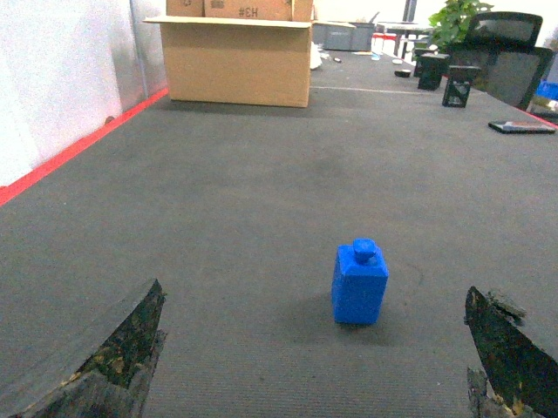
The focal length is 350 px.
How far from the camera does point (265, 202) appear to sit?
59.5 cm

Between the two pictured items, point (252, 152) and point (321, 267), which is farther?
point (252, 152)

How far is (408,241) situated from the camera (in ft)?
1.673

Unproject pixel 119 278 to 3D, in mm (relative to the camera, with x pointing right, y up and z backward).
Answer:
(-203, -73, -423)

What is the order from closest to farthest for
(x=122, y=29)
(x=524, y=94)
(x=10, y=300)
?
(x=10, y=300), (x=122, y=29), (x=524, y=94)

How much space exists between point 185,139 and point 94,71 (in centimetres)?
30.4

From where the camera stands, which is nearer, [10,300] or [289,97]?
[10,300]

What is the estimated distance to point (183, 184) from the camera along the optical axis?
0.645 meters

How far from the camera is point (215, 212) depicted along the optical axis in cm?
56.1

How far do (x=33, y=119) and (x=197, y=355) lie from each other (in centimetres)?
63.3

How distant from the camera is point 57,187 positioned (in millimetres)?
619

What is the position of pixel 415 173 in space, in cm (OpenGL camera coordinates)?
(26.4, 9.1, -72.8)

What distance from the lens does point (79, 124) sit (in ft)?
2.737

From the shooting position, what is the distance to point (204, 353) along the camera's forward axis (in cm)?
33.8

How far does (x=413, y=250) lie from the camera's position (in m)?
0.491

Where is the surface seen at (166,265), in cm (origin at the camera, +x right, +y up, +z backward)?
(-15.3, -6.1, -44.6)

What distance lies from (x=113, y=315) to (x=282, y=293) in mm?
337

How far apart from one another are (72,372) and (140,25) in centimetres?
132.0

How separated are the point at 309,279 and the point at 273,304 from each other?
61 mm

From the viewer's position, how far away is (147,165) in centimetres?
71.2

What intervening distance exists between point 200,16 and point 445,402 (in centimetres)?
115.8

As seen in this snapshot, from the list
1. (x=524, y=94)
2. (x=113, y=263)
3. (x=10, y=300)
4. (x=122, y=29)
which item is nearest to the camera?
(x=10, y=300)

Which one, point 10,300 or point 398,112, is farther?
point 398,112
